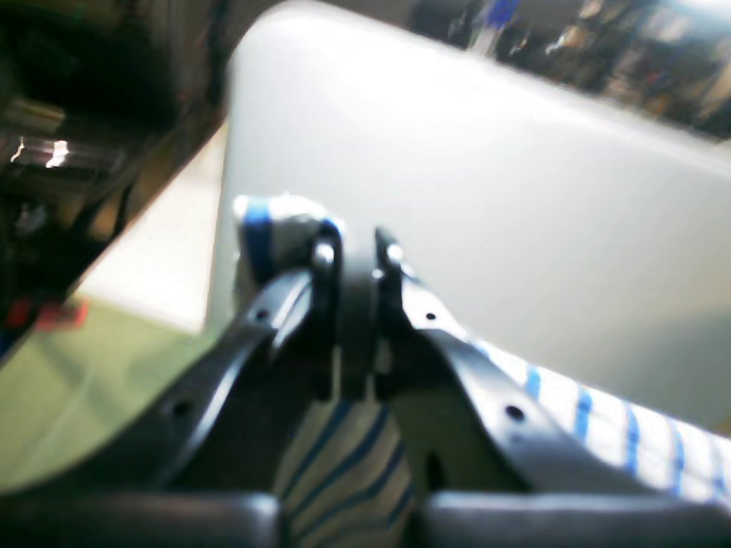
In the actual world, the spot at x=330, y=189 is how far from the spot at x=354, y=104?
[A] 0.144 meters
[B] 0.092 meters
B
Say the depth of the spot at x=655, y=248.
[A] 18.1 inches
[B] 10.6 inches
A
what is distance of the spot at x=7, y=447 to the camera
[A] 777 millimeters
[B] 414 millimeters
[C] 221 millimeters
B
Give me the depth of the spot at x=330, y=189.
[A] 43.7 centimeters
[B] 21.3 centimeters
A
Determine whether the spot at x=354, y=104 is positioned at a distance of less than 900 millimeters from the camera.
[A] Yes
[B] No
A
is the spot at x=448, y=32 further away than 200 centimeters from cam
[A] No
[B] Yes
A
